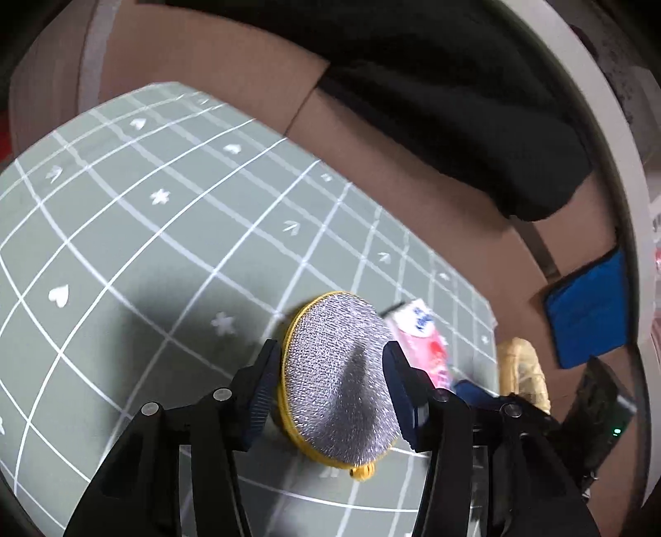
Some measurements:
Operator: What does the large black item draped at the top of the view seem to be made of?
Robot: Fabric
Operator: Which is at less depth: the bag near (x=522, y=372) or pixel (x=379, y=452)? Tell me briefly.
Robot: Should be pixel (x=379, y=452).
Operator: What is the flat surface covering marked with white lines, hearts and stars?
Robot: A grid-patterned cloth
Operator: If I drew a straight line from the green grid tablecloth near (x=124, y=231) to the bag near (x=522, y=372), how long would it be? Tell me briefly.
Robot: It's about 59.0 cm.
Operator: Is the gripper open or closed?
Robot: Partly open, around an object
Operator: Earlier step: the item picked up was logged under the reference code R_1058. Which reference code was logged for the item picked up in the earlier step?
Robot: R_1058
